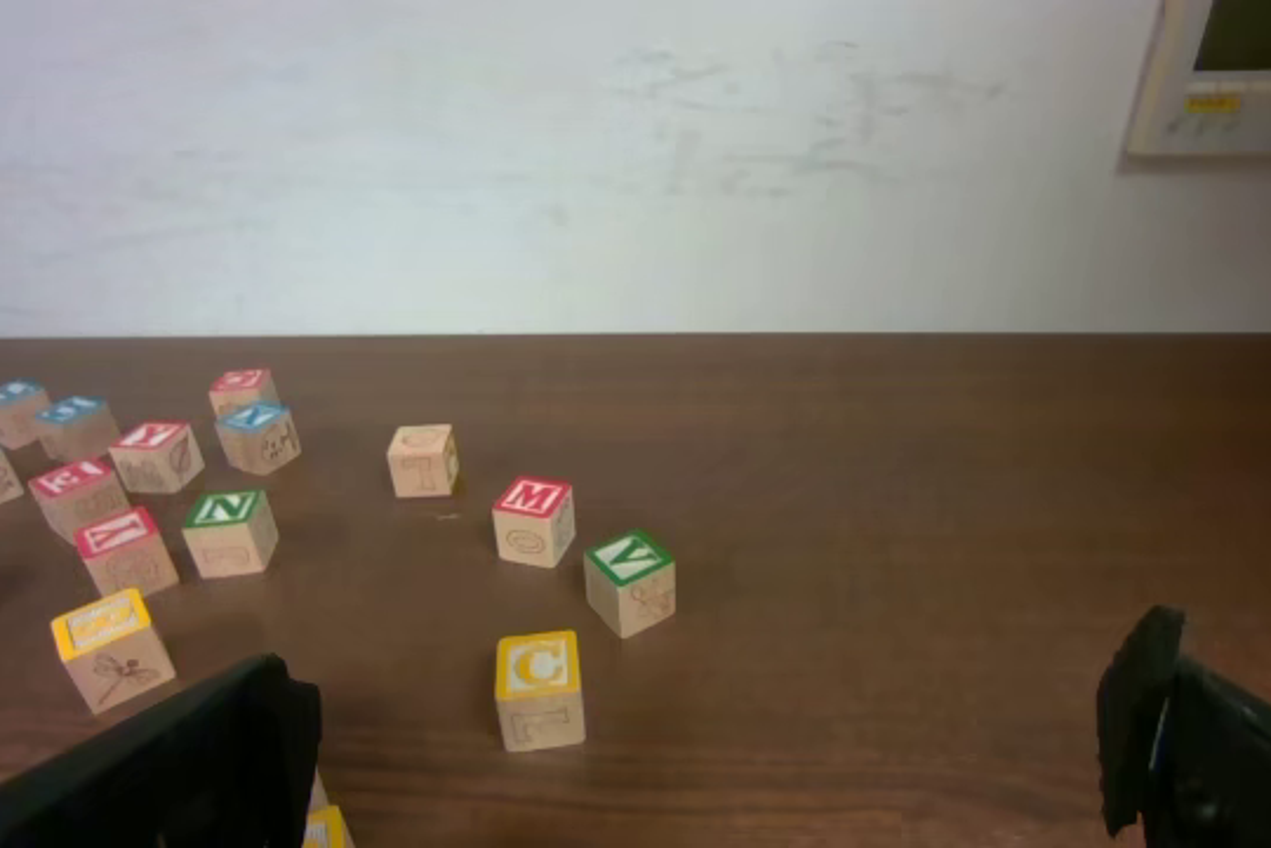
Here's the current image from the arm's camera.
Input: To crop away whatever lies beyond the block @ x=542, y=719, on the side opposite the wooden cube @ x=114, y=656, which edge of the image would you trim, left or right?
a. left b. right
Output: b
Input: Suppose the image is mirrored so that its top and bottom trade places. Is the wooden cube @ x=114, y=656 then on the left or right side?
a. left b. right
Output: a
